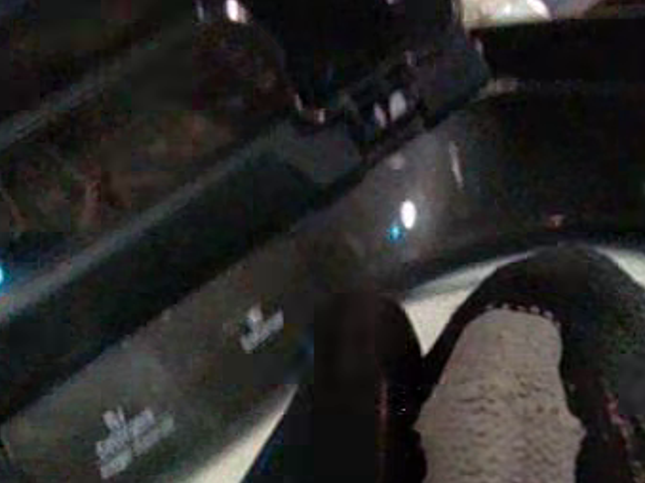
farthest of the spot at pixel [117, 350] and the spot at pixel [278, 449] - The spot at pixel [117, 350].
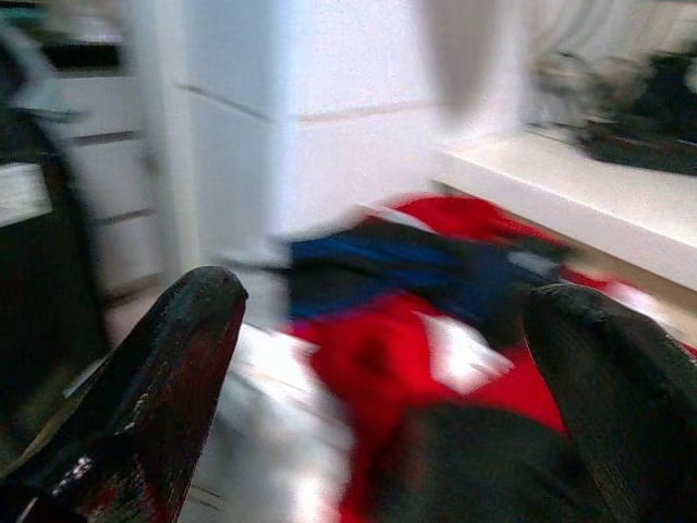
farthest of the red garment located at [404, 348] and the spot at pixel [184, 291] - The red garment located at [404, 348].
